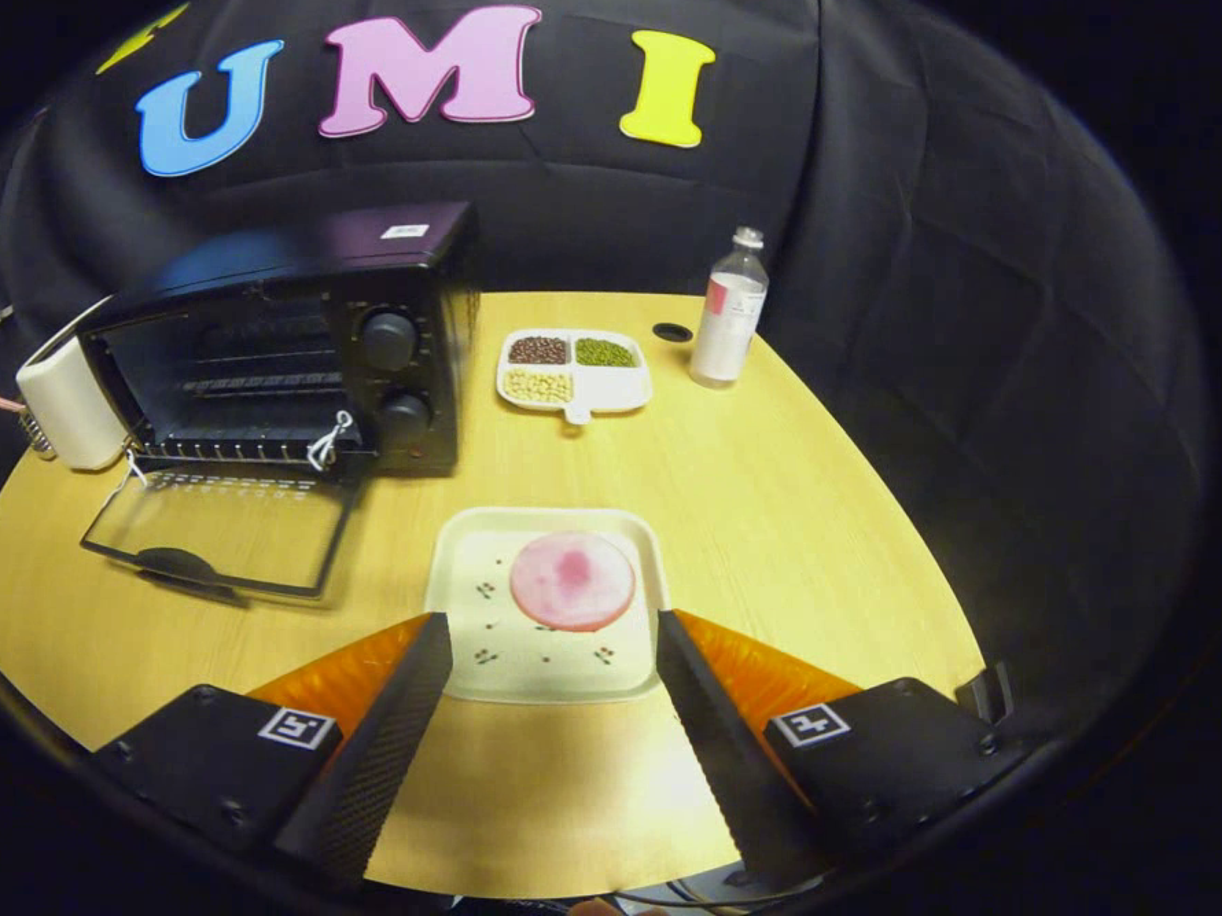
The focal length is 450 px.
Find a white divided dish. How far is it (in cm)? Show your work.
Location: (573, 371)
Edge pixels: (496, 376), (650, 376)
Apparent size = 650 - 496 = 154 px
True size ~ 15.6 cm
Distance from the camera = focal length * true size / apparent size = 450 * 15.6 / 154 = 45.6 cm
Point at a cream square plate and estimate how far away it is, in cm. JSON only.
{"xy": [548, 674], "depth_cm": 22.4}
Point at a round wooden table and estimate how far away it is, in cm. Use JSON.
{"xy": [788, 506], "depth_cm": 32.8}
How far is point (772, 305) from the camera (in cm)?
92.9
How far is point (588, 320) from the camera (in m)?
0.581
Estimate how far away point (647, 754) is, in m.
0.182
